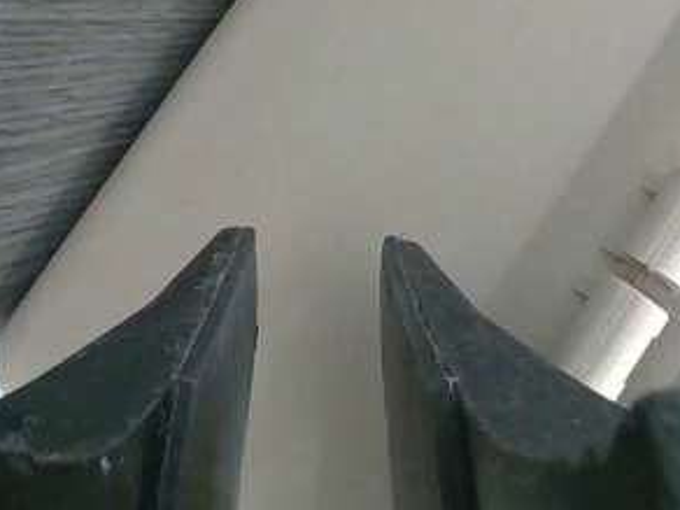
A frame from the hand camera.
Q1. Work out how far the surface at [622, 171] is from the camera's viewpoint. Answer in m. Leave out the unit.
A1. 0.150

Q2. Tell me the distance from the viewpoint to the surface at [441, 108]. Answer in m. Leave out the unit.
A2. 0.167

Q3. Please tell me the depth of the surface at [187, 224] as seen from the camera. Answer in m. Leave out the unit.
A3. 0.182

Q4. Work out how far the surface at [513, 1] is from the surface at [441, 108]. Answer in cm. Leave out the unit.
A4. 2.4

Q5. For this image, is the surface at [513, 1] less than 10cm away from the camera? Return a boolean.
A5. false

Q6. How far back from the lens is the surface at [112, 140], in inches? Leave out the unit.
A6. 7.8

